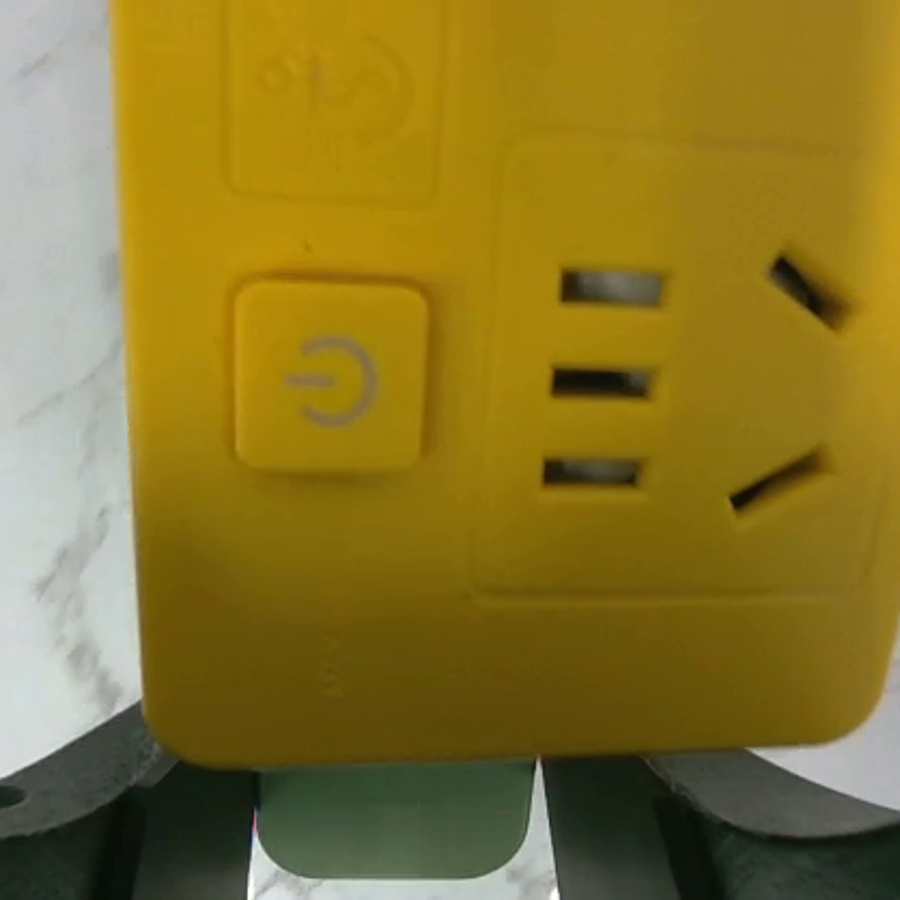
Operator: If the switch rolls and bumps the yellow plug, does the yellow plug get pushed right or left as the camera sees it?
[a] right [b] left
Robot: a
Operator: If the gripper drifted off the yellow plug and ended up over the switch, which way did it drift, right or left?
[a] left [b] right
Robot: a
